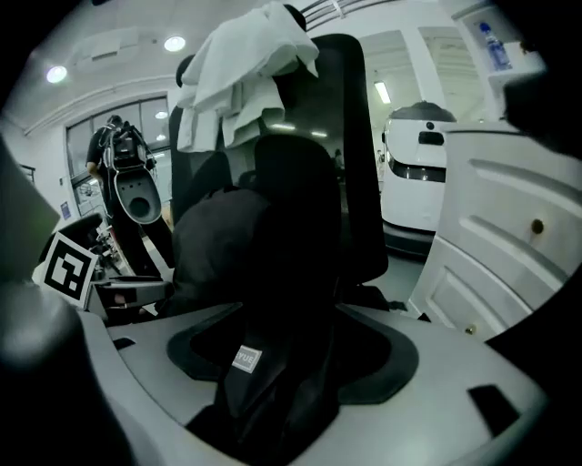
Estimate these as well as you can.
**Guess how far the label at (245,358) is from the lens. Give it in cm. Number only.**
13.6

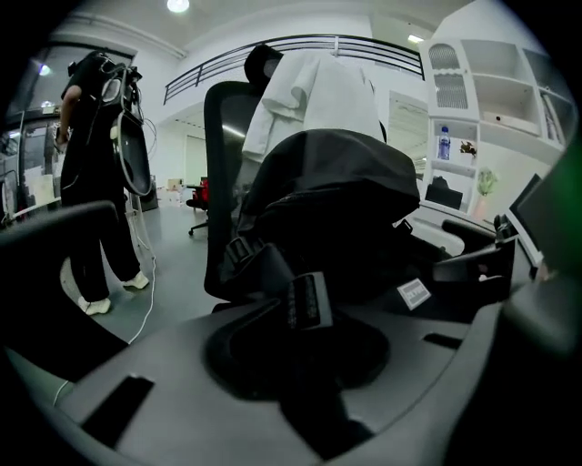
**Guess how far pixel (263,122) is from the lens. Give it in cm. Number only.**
22.1

